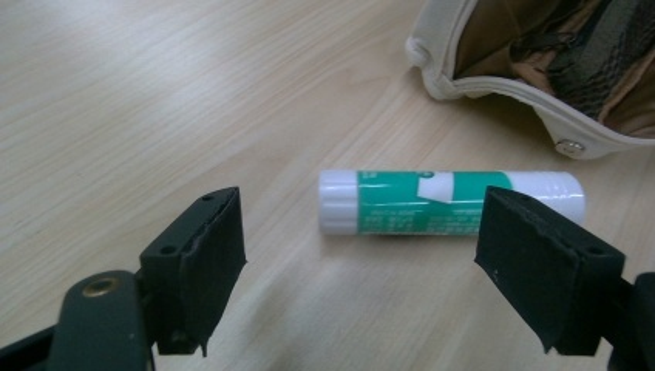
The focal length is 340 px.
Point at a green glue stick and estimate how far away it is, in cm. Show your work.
Location: (376, 203)
Edge pixels: (451, 172), (451, 234)
Size in pixels = 234 - 172 = 62 px
True size ≈ 2.4 cm
Distance = focal length · true size / size in pixels = 340 · 2.4 / 62 = 13.2 cm
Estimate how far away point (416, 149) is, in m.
0.167
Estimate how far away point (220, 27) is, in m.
0.220
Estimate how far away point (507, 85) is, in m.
0.139
